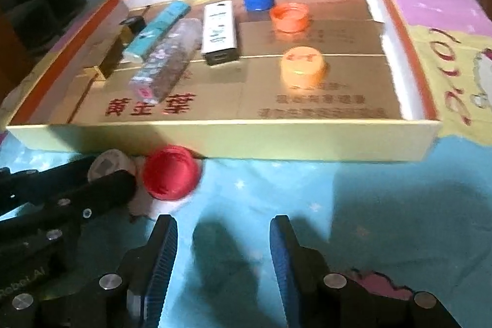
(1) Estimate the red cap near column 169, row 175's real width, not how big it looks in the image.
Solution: The red cap near column 169, row 175 has a width of 3.2cm.
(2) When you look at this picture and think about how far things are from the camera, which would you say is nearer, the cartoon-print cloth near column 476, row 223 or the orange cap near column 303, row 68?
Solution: Depth-wise, of the cartoon-print cloth near column 476, row 223 and the orange cap near column 303, row 68, the nearer is the cartoon-print cloth.
